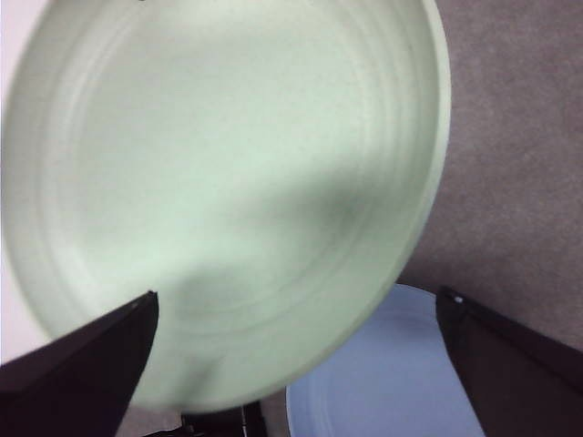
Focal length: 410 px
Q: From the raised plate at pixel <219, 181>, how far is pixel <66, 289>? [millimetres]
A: 86 mm
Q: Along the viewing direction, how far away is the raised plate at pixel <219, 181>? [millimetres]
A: 194 mm
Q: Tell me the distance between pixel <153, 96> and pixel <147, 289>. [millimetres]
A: 93 mm
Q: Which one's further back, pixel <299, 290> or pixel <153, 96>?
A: pixel <153, 96>
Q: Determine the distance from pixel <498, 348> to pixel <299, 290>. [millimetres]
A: 85 mm
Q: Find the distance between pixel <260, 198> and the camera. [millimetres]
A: 188 mm
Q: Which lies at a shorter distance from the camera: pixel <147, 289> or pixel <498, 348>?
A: pixel <498, 348>
